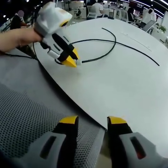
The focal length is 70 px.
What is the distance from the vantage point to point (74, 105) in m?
0.221

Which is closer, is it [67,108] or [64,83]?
[67,108]

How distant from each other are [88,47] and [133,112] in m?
0.340

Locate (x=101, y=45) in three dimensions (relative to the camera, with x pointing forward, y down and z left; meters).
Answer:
(0.339, -0.204, -0.086)

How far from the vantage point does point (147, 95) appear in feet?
0.641

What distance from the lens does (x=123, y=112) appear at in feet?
0.605

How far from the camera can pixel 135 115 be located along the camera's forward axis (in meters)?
0.173

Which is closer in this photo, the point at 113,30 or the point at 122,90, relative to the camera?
the point at 122,90

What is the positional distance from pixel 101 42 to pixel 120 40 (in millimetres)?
140

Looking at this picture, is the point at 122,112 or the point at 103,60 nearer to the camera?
the point at 122,112

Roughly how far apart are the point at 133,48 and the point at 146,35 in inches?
23.18

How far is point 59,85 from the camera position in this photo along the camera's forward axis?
0.249 m

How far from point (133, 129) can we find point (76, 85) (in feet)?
0.767

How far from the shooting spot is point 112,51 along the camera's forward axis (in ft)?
1.020

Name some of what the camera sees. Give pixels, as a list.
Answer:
- grey mesh chair seat (20, 115)

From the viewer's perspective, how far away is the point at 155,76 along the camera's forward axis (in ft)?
0.752

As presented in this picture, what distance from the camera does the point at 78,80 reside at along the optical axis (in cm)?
24.9

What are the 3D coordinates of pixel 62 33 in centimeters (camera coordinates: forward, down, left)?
(17.6, -15.0, 7.0)
